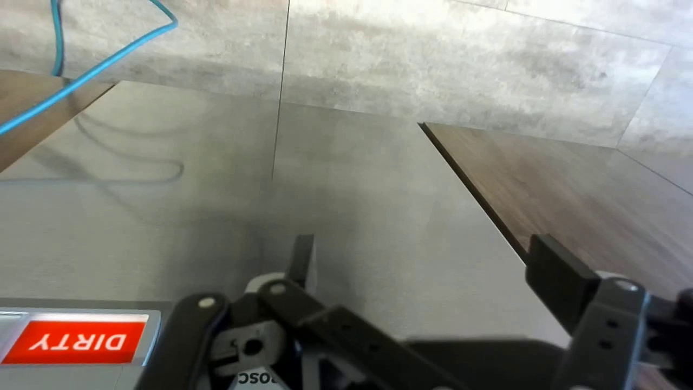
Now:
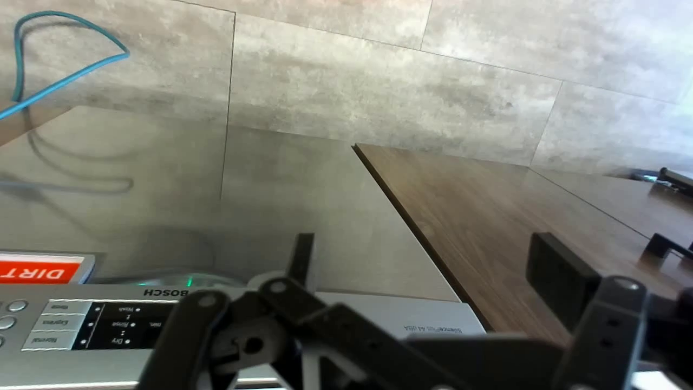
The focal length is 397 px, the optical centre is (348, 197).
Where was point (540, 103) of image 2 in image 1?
[640, 73]
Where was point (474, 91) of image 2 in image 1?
[563, 59]
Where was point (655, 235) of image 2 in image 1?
out of view
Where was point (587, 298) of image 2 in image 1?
on the gripper
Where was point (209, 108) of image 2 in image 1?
[261, 80]
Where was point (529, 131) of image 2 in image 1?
[622, 106]
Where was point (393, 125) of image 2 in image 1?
[465, 99]
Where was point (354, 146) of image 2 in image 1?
[422, 124]
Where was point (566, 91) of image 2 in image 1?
[674, 59]
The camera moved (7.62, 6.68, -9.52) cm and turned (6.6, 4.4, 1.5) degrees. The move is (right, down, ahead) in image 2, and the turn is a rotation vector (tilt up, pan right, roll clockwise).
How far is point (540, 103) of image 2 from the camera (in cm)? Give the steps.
Same point in image 1: (640, 73)
Lens distortion: small
Corrected for the turn = (640, 73) rotated by (-6.6, -4.4, -1.5) degrees = (586, 120)
Parallax in x = 586 − 540 = 46 px
Pixels from centre = 586 − 348 = 238 px
Depth = (focal length × move right − pixels from centre × move ahead) ÷ parallax = (397 × 7.62 − 238 × (-9.52)) ÷ 46 = (3025.14 − (-2265.76)) ÷ 46 = 5290.9 ÷ 46 = 115.0 cm
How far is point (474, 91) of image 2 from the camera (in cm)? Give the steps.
Same point in image 1: (563, 59)
Lens distortion: small
Corrected for the turn = (563, 59) rotated by (-6.6, -4.4, -1.5) degrees = (516, 108)
Parallax in x = 516 − 474 = 42 px
Pixels from centre = 516 − 348 = 168 px
Depth = (focal length × move right − pixels from centre × move ahead) ÷ parallax = (397 × 7.62 − 168 × (-9.52)) ÷ 42 = (3025.14 − (-1599.36)) ÷ 42 = 4624.5 ÷ 42 = 110.1 cm
